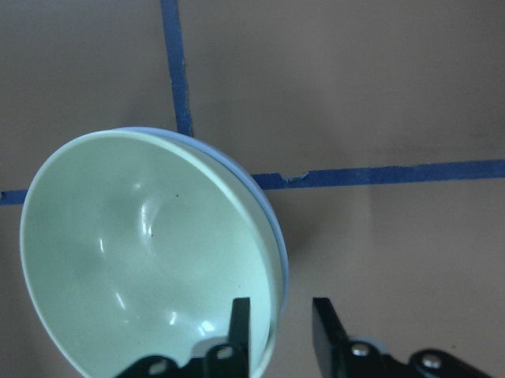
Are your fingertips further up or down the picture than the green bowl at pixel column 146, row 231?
The fingertips are further down in the picture.
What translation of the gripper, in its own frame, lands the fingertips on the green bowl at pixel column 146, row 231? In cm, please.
7.8 cm left, 2.7 cm up and 6.6 cm forward in the hand's frame.
